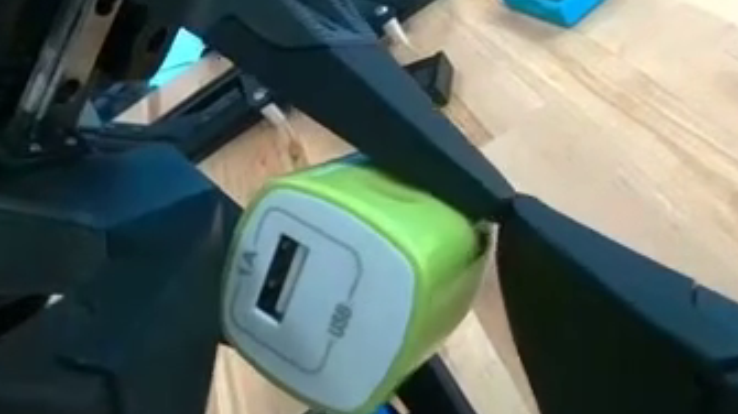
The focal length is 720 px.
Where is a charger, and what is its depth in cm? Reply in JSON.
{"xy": [357, 263], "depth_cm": 8.7}
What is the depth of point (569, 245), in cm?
8.6
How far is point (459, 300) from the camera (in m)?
0.10
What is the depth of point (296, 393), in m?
0.09
